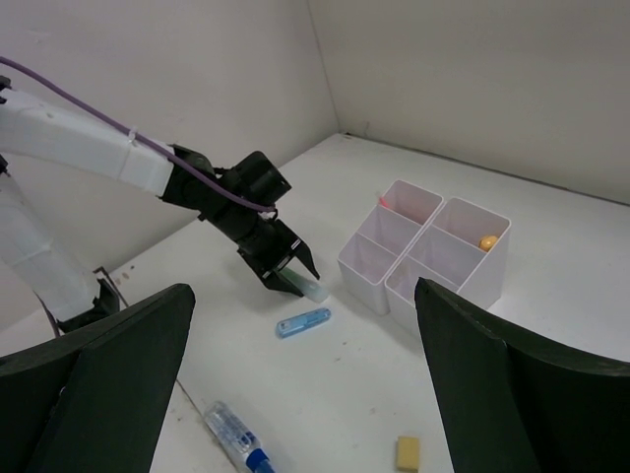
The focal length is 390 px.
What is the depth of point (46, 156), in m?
0.408
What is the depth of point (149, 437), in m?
0.110
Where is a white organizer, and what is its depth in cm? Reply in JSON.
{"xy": [375, 248], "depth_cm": 57.4}
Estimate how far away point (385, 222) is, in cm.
60.9
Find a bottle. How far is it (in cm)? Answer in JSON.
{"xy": [241, 445], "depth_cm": 45.7}
